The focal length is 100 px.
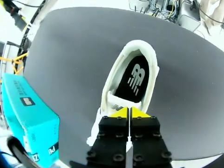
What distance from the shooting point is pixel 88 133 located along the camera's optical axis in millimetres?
272

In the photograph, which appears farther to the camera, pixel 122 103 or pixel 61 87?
pixel 61 87

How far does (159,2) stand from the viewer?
0.684 m

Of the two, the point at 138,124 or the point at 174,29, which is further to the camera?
the point at 174,29

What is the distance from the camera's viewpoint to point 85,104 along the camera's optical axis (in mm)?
271

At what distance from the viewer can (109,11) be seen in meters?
0.253

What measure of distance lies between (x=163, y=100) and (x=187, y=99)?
0.072 metres

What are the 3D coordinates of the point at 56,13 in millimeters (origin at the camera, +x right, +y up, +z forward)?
(-295, 325, 331)

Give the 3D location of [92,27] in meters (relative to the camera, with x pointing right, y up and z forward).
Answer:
(-0.070, 0.174, 0.268)

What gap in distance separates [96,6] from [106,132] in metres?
1.576

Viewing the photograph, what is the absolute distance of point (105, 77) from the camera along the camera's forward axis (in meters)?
0.254

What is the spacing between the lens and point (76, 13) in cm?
29.2

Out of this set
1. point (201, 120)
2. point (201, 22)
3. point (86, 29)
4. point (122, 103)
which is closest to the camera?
point (122, 103)

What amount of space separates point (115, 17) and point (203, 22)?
1.414m

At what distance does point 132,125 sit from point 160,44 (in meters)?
0.221

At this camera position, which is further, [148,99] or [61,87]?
[61,87]

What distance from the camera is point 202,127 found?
0.590ft

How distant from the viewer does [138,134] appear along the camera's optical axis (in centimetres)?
7.3

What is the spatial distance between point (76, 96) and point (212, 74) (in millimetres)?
416

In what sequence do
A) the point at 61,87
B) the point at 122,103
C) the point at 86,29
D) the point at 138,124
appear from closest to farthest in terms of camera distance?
1. the point at 138,124
2. the point at 122,103
3. the point at 86,29
4. the point at 61,87

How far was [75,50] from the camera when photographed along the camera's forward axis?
0.282 metres

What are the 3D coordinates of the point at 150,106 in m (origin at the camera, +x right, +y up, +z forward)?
(0.092, -0.056, 0.225)

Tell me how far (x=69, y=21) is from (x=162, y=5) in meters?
0.966
